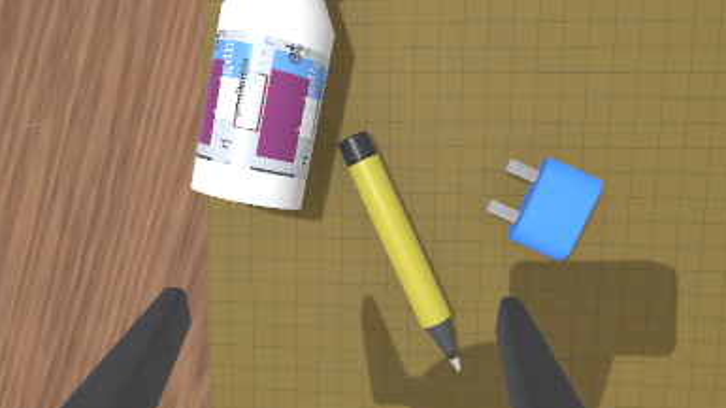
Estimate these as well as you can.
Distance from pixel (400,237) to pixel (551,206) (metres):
0.074 metres
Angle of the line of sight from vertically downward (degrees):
7°
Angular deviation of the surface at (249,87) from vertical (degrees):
89°
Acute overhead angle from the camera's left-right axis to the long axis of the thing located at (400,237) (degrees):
65°
